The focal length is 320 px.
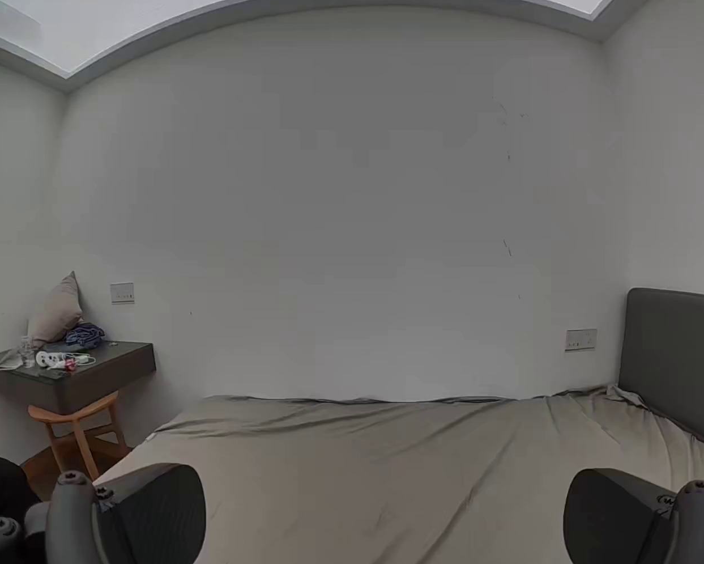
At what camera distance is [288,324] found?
1.309m

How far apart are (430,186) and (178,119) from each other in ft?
4.075

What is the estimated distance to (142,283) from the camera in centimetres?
137.6

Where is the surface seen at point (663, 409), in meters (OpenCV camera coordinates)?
(1.228, 0.479, 0.789)

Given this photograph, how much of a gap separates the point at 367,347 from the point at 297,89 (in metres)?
1.156

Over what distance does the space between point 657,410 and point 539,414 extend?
54.8cm

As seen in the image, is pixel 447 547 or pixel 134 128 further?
pixel 134 128

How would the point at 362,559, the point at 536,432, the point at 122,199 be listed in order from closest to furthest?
the point at 362,559
the point at 536,432
the point at 122,199

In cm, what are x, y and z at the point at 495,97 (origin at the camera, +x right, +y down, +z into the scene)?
(60.1, -83.2, 118.5)

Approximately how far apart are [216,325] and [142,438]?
0.889m

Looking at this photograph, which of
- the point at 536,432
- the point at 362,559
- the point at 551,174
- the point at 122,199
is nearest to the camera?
the point at 362,559

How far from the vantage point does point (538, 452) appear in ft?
2.550

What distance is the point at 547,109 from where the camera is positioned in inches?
45.72

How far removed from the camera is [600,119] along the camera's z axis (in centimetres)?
113.0

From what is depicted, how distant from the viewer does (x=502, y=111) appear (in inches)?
46.67

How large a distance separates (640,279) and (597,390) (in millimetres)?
572

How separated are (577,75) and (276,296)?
5.889 ft

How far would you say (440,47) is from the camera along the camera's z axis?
119.7 cm

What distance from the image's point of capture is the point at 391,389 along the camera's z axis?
1279mm

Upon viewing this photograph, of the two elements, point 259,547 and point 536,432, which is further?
point 536,432

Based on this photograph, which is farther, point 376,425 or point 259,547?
point 376,425

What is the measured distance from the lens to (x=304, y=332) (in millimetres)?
1303

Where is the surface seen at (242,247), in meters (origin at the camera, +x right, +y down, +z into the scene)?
(-0.461, -0.148, 1.314)
